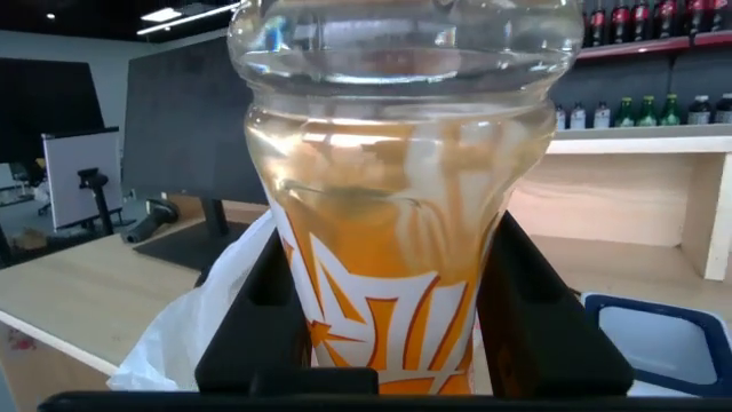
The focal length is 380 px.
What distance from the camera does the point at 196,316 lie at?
37.3 cm

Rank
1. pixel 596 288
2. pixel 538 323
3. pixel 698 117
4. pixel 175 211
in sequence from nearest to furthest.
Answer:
pixel 538 323 → pixel 596 288 → pixel 175 211 → pixel 698 117

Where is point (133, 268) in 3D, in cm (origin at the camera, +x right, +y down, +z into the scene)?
(-40.2, 10.4, 65.7)

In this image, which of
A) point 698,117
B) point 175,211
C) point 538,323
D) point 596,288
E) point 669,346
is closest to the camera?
point 538,323

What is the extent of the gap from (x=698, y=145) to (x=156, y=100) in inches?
34.60

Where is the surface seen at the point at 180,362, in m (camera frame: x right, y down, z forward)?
(-0.157, 0.131, 0.322)

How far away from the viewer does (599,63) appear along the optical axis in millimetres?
1890

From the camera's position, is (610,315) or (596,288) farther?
(596,288)

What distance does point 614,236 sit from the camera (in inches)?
23.29

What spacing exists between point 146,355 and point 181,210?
26.94 inches

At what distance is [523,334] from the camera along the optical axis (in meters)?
0.073

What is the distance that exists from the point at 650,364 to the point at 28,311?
2.411 ft

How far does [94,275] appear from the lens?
2.095ft

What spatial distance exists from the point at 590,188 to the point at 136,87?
0.883 metres

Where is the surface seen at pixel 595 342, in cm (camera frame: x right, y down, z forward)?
(4.3, 2.5, 7.0)

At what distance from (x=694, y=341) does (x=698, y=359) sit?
0.018 metres

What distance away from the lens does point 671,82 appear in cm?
179.5

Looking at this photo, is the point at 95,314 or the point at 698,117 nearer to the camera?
the point at 95,314

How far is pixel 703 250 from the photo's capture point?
470mm

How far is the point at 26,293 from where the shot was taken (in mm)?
599

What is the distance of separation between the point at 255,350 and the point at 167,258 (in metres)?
0.682

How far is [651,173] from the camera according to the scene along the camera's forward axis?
1.784 feet

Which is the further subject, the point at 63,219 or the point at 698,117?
the point at 698,117
